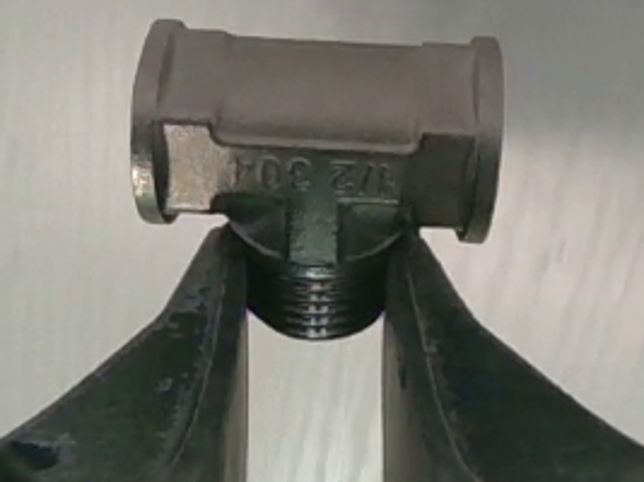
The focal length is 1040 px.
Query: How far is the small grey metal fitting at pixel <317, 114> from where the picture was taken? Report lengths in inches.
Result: 4.8 inches
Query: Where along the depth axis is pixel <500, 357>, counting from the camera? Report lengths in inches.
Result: 3.9 inches
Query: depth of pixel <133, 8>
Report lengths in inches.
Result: 6.7 inches
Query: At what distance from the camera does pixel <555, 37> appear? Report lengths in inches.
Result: 6.1 inches
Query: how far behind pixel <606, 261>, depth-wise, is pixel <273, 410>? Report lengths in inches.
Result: 1.4 inches
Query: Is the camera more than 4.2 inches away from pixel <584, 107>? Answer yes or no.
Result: Yes
